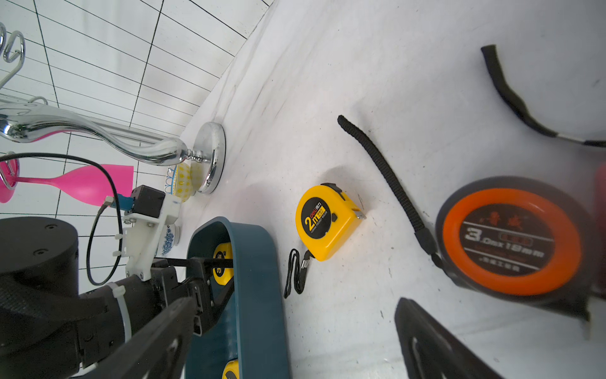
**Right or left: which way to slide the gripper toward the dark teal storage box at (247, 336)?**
Left.

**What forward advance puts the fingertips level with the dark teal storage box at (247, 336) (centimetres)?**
Approx. 6.2 centimetres.

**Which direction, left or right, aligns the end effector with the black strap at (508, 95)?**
Right.

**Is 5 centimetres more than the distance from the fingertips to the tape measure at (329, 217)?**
No.

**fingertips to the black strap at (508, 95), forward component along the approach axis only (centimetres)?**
Approx. 7.2 centimetres.

